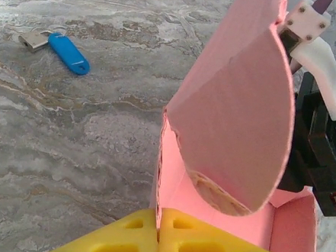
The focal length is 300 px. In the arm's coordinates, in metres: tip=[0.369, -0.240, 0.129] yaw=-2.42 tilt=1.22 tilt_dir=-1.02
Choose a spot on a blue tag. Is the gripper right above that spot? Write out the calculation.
Blue tag: at (69, 54)
Going straight down, the gripper lands at: (156, 228)
Error right in the image ≈ -0.042 m
Error up in the image ≈ 0.184 m
Image right, in the arm's axes = (cos(yaw), sin(yaw)) = (cos(-2.42), sin(-2.42)) = (-0.751, -0.661)
Image up, in the arm's axes = (-sin(yaw), cos(yaw)) = (0.661, -0.751)
Move = error right × image right + error up × image up = -0.042 × (-0.751, -0.661) + 0.184 × (0.661, -0.751) = (0.153, -0.110) m
Goal = tip + move = (0.369, -0.240) + (0.153, -0.110) = (0.522, -0.350) m
Distance to move = √(0.153² + (-0.110)²) = 0.188 m
Lined up (within 0.02 m)? 0.188 ≥ 0.02, so no
